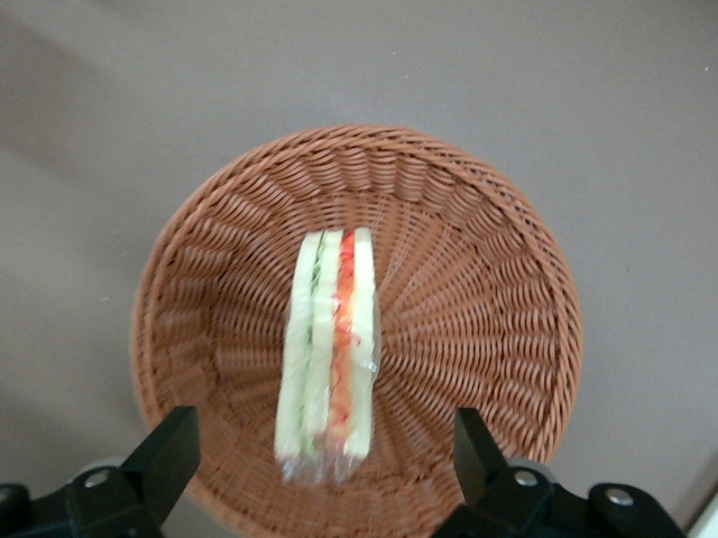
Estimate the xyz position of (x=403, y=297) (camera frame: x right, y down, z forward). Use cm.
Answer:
(3.0, 1.7, 32.1)

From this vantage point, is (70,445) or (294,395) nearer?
(294,395)

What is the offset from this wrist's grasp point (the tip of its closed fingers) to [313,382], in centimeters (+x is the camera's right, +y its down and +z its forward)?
(-1.3, 0.3, 6.1)

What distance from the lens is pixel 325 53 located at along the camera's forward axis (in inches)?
12.62

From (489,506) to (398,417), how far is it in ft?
0.81

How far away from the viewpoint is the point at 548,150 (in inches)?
12.96

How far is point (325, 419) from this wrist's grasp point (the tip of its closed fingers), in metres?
0.06

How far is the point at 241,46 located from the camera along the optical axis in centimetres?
31.9

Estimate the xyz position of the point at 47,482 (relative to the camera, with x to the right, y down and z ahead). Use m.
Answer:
(-0.249, 0.165, 0.343)

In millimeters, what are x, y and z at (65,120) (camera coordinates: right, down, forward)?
(-220, -115, 321)

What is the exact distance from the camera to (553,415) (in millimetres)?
283

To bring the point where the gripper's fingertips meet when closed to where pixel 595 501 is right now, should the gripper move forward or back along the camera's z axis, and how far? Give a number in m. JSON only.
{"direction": "back", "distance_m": 0.069}

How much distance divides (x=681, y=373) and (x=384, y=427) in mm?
242

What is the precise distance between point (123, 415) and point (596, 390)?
1.231 ft

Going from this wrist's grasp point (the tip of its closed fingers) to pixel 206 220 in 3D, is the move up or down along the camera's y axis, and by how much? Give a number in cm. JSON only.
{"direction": "up", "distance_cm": 8.8}

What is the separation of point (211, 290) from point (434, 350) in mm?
170

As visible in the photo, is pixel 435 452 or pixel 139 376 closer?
pixel 139 376

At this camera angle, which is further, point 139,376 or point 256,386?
point 256,386

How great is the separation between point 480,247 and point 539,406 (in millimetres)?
117

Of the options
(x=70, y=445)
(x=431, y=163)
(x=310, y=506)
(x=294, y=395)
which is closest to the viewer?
(x=294, y=395)

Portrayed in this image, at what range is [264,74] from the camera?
0.32 meters

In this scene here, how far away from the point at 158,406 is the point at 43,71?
0.26m

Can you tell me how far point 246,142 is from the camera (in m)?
0.33

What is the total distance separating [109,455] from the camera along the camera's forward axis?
13.50 inches

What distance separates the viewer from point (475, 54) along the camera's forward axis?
323mm

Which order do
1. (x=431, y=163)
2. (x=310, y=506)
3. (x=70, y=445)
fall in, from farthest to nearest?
(x=70, y=445) → (x=310, y=506) → (x=431, y=163)

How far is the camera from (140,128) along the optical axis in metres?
0.32
